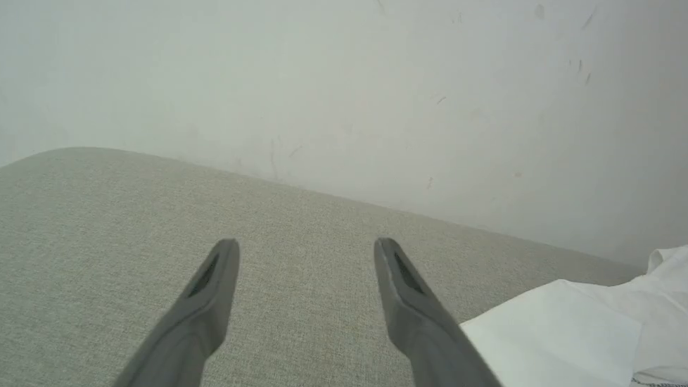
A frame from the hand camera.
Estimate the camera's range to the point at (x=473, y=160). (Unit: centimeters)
About 54.6 centimeters.

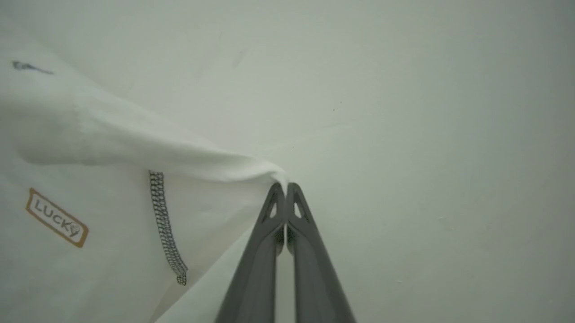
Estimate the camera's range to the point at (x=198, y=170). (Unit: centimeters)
About 12.6 centimeters.

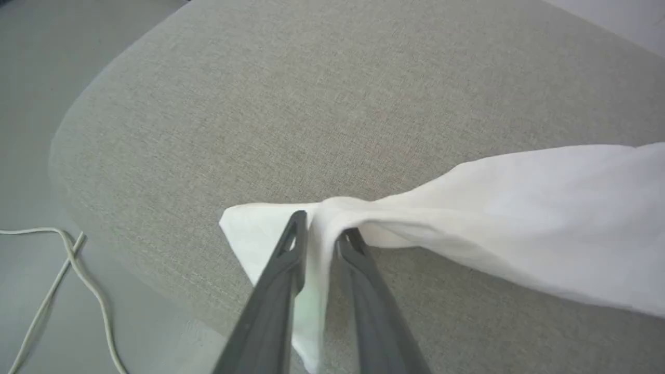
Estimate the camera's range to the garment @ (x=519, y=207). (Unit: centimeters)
About 15.0 centimeters.

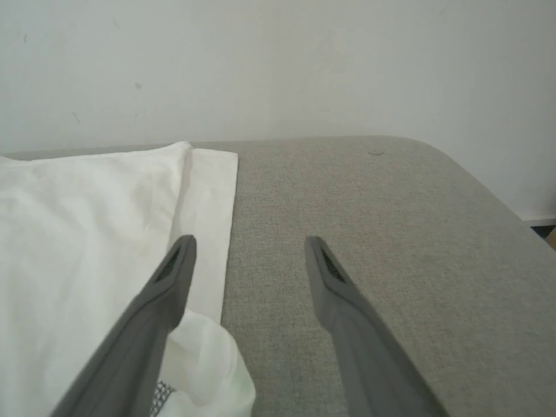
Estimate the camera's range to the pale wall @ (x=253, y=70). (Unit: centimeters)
About 44.8 centimeters.

